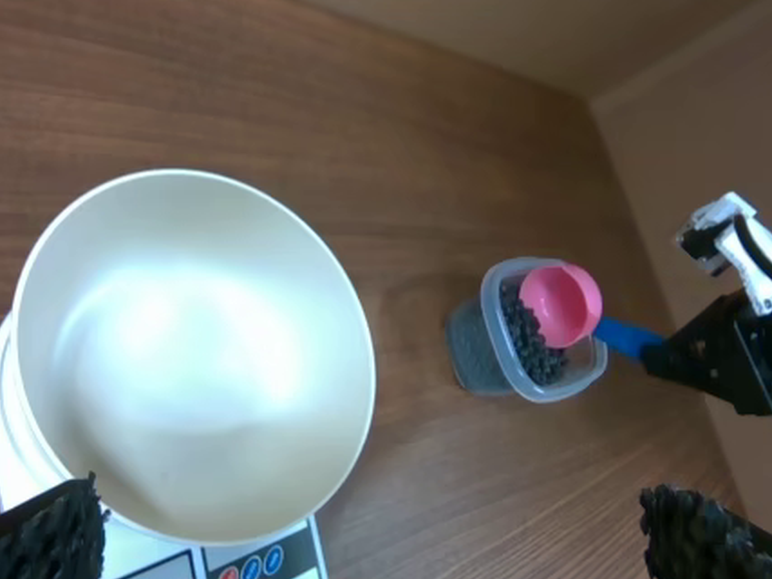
Edge to edge, the pink scoop spans 5.6 cm.
The estimated depth of the pink scoop from the camera is 50.5 cm.
